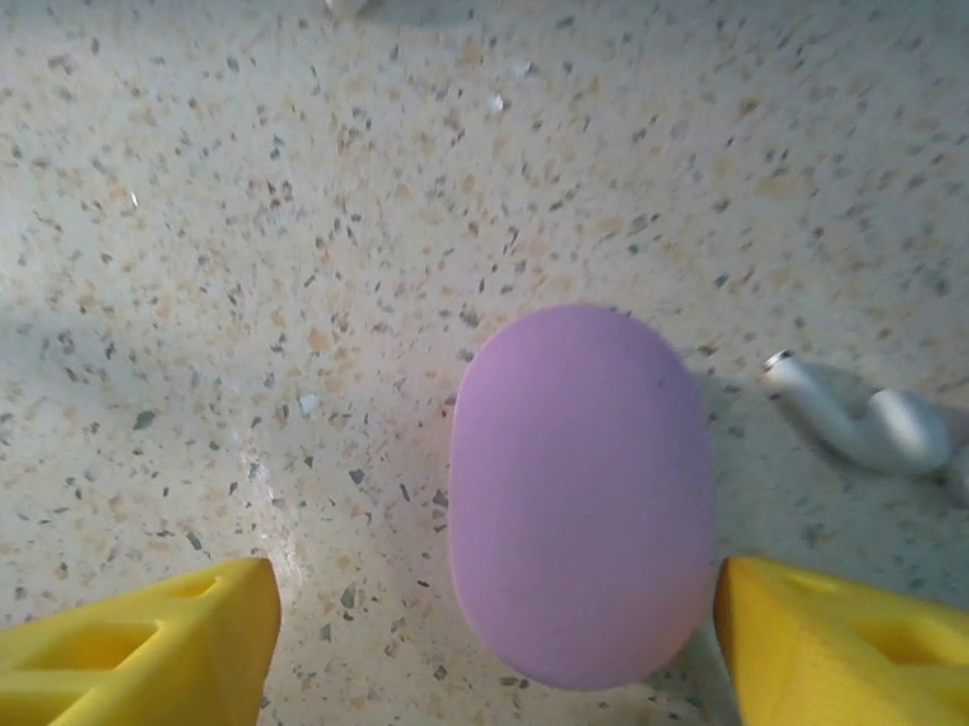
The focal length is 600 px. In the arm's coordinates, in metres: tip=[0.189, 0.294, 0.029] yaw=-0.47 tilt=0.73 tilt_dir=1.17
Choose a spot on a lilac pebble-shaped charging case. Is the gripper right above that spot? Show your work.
Lilac pebble-shaped charging case: at (580, 492)
Spot straight below the gripper: (495, 588)
Offset right in the picture: about 0.013 m
Offset up in the picture: about 0.014 m
Picture right, in the arm's axes = (cos(yaw), sin(yaw)) = (cos(-0.47), sin(-0.47)) = (0.892, -0.453)
Picture up, in the arm's axes = (-sin(yaw), cos(yaw)) = (0.453, 0.892)
Move = offset right * picture right + offset up * picture up = 0.013 * (0.892, -0.453) + 0.014 * (0.453, 0.892) = (0.018, 0.007) m
New position = tip + move = (0.189, 0.294) + (0.018, 0.007) = (0.207, 0.301) m
Length of the move = sqrt(0.018^2 + 0.007^2) = 0.019 m
Lined up (within 0.02 m)? 0.019 < 0.02, so yes
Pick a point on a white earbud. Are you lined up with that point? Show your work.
White earbud: at (909, 434)
Spot straight below the gripper: (495, 588)
Offset right in the picture: about 0.073 m
Offset up in the picture: about 0.025 m
Picture right, in the arm's axes = (cos(yaw), sin(yaw)) = (cos(-0.47), sin(-0.47)) = (0.892, -0.453)
Picture up, in the arm's axes = (-sin(yaw), cos(yaw)) = (0.453, 0.892)
Move = offset right * picture right + offset up * picture up = 0.073 * (0.892, -0.453) + 0.025 * (0.453, 0.892) = (0.076, -0.011) m
New position = tip + move = (0.189, 0.294) + (0.076, -0.011) = (0.265, 0.283) m
Length of the move = sqrt(0.076^2 + (-0.011)^2) = 0.077 m
Lined up (within 0.02 m)? 0.077 >= 0.02, so no
